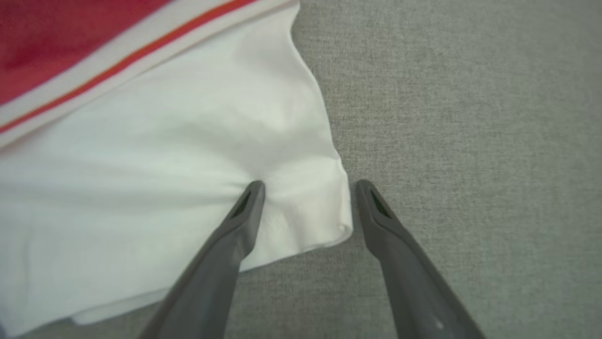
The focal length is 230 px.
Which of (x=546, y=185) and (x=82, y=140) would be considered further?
(x=546, y=185)

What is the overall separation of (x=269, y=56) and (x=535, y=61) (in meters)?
0.151

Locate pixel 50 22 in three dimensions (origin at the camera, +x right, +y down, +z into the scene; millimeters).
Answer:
(-107, -63, 92)

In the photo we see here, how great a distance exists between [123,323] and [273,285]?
56mm

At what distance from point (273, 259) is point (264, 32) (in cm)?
9.7

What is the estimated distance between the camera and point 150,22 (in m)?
0.094

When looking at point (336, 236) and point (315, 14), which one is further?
point (315, 14)

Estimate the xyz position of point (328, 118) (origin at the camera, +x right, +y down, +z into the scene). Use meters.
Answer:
(0.012, -0.021, 0.099)

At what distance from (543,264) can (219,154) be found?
0.494 ft

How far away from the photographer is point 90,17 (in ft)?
0.304

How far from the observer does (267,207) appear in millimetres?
94

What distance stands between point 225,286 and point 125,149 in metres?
0.065

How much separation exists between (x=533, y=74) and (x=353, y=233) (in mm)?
137

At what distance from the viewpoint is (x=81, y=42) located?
90mm

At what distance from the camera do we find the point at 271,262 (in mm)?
88

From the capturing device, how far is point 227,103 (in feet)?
0.308

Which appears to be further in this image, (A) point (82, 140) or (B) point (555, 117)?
(B) point (555, 117)

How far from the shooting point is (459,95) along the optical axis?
11.1cm

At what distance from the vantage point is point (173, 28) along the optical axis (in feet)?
0.316

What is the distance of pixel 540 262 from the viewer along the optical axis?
0.098 m

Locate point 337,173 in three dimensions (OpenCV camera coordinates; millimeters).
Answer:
(16, 2, 96)
